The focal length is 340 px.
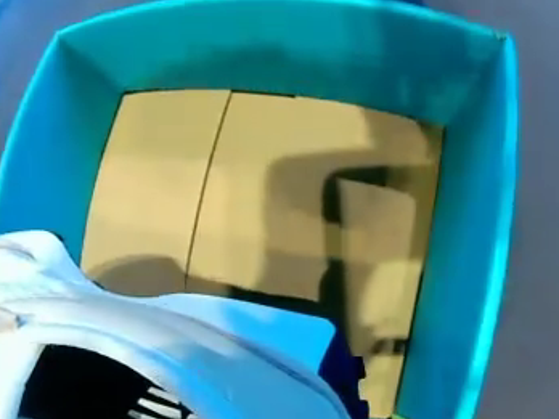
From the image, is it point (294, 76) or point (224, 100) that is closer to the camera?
point (294, 76)

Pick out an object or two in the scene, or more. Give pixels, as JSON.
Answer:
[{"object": "shoe", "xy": [174, 329]}]

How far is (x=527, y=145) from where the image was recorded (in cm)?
27.9

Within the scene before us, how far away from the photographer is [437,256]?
0.783 ft

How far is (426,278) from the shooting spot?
0.258m

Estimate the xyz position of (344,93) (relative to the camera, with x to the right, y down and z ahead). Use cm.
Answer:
(5.4, -10.8, 29.9)

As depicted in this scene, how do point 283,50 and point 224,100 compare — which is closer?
point 283,50

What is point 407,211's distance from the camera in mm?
284

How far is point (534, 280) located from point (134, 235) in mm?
400

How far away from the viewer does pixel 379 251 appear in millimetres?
282

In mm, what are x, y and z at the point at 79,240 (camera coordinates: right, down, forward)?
(-228, 19, 336)

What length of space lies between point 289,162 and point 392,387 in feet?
0.733

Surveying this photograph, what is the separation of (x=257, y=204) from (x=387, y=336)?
0.540 ft

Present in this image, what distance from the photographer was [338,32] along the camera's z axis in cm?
21.7

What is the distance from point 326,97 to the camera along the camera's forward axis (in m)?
0.312

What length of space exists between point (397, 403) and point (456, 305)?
13.5cm

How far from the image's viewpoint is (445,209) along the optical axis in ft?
0.796

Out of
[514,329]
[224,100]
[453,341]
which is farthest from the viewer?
[224,100]
